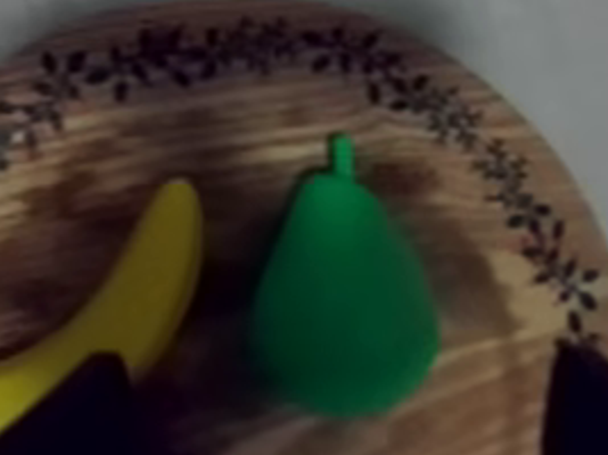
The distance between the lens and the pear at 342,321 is 0.271 meters.
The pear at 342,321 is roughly 0.059 meters across.
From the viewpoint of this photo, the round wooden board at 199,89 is 0.306 meters away.
